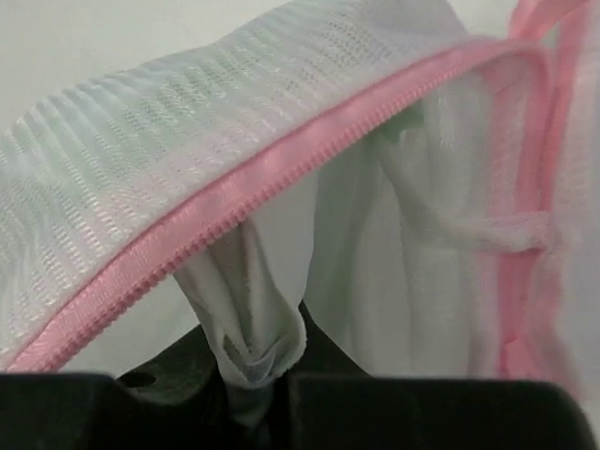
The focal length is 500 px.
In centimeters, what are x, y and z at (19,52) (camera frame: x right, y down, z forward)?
(-20.8, -12.8, 36.1)

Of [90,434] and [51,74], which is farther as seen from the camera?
[51,74]

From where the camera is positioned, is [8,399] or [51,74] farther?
[51,74]

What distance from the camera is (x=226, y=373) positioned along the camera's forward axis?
0.081m

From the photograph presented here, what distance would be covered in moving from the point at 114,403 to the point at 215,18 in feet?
1.044

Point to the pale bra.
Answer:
(249, 332)

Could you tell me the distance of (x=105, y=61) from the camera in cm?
33.8

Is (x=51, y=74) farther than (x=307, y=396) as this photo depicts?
Yes

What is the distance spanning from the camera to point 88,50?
0.343 metres

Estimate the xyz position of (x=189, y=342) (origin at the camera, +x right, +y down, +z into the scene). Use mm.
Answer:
(-21, 22, 93)

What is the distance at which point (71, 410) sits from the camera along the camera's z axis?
0.032 m

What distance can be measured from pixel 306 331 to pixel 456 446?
0.069 m

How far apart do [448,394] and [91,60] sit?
0.367m

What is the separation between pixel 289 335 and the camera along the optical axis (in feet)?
0.319

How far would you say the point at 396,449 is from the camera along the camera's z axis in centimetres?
3.1

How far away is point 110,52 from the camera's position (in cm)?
33.7

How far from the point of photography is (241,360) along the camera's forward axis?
88 mm
